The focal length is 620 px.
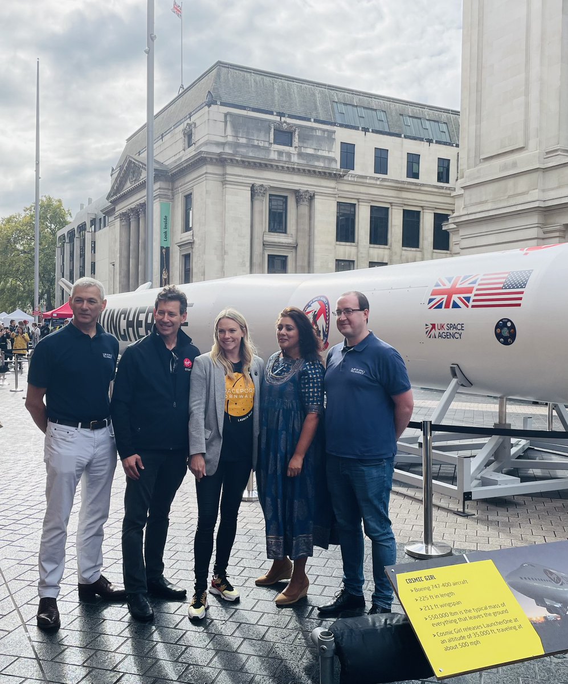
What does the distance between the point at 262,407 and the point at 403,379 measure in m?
0.98

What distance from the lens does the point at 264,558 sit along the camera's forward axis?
5223 mm

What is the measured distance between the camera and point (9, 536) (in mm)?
5719

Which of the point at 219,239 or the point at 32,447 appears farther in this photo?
the point at 219,239

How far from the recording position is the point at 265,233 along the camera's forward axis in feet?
142

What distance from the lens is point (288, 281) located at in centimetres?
1084

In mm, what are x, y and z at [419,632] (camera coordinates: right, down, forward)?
(505, 1089, 2309)

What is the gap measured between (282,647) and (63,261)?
81029 mm

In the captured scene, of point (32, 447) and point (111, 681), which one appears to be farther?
point (32, 447)

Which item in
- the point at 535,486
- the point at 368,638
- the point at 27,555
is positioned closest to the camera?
the point at 368,638

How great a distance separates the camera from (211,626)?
4016 millimetres

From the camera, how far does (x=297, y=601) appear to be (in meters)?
4.36

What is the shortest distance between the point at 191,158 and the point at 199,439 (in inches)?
1579

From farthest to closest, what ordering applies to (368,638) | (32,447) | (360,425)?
(32,447), (360,425), (368,638)

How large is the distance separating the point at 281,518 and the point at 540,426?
9340 millimetres

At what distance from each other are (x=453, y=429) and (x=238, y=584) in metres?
2.42

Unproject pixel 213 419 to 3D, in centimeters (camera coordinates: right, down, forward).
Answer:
(-47, 52, 414)

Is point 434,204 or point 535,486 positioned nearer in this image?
point 535,486

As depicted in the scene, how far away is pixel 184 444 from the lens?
4238mm

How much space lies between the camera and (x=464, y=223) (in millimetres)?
19094

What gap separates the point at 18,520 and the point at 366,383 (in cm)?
414

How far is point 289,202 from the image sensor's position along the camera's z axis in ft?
145

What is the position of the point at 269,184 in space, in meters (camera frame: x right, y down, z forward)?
(-0.99, -10.92, 42.91)
